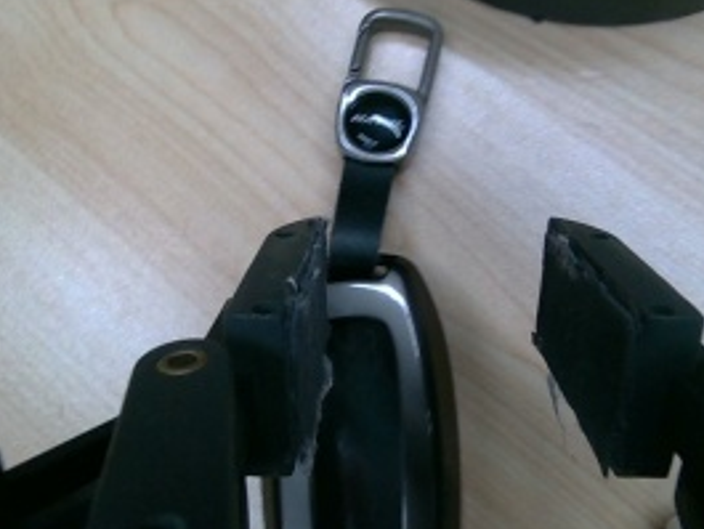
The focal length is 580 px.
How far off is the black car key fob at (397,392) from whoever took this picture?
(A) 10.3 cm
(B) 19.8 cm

(A)

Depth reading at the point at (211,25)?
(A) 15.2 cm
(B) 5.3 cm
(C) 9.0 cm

(A)

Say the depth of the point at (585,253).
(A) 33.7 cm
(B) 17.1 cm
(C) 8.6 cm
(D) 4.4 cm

(C)

